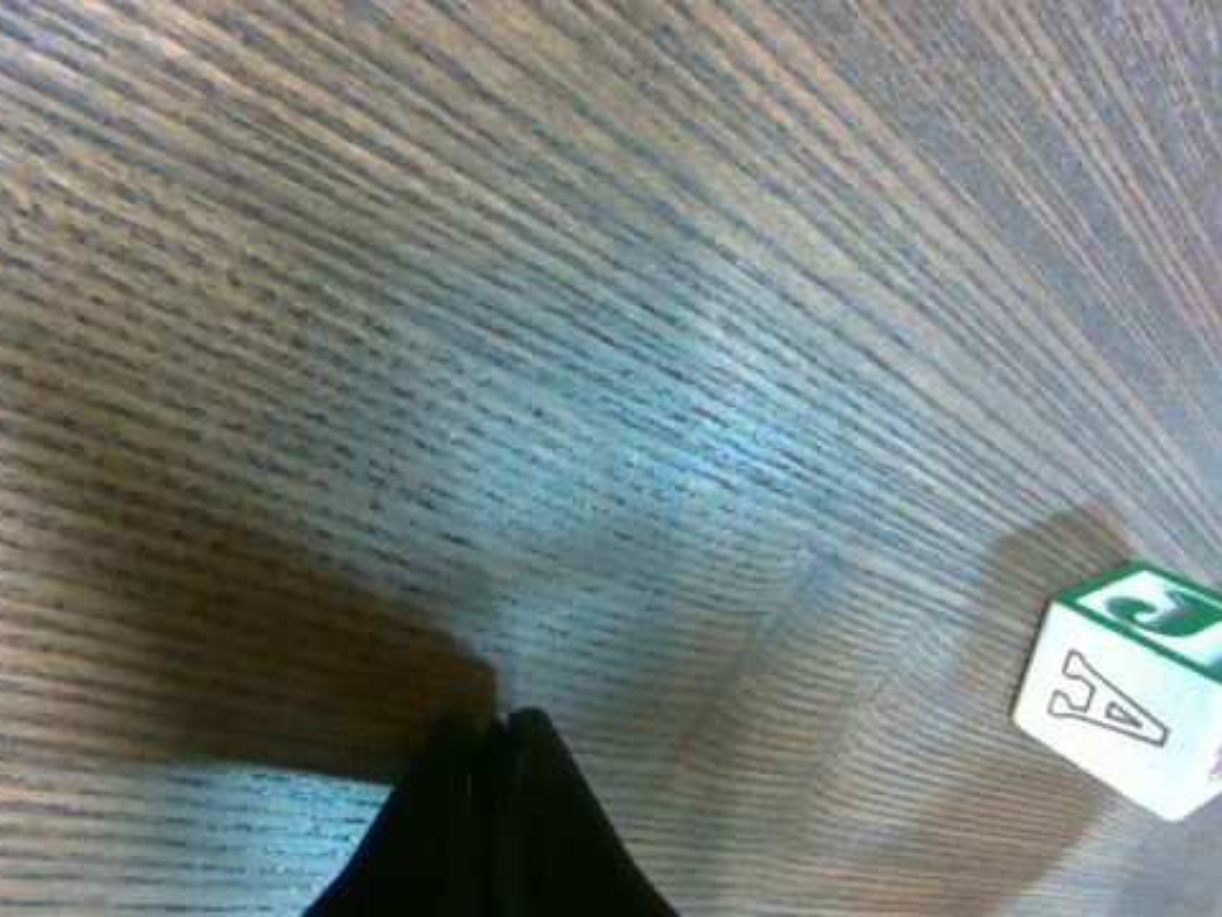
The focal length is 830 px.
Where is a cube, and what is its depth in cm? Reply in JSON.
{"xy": [1157, 696], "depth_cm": 14.2}
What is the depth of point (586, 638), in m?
0.101
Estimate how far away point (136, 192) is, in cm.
6.1
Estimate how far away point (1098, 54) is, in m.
0.103
